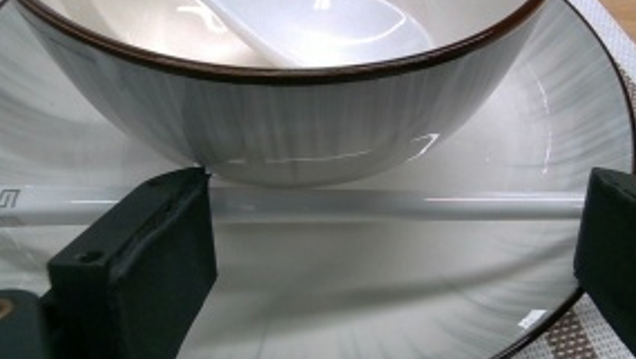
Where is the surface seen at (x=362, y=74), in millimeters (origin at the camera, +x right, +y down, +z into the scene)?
(7, -16, 76)

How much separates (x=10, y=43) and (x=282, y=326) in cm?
11.0

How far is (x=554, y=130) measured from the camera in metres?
0.140

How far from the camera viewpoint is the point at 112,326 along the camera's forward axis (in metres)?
0.065

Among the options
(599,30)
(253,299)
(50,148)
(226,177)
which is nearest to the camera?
(226,177)

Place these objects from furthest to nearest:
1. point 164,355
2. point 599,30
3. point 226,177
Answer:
point 599,30 → point 226,177 → point 164,355

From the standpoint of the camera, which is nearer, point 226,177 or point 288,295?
point 226,177

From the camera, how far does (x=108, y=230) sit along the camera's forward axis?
74 millimetres

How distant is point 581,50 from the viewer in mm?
142

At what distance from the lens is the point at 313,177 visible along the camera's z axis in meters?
0.104

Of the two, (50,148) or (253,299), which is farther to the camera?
(50,148)

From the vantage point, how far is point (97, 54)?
0.081 meters

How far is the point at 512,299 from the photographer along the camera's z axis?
10.4cm

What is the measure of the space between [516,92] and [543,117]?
0.014 m

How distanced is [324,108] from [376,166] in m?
0.027

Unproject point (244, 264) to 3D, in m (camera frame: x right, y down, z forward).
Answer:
(-0.019, 0.022, 0.127)

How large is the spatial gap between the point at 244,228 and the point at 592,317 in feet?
0.320

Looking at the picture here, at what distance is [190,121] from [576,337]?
10.9cm

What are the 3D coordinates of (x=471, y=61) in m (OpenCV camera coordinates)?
(0.027, -0.021, 0.084)

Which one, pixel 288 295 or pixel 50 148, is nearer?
pixel 288 295

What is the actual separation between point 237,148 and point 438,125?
0.135ft

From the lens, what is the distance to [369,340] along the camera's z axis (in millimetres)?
109

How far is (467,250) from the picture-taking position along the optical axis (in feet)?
0.410
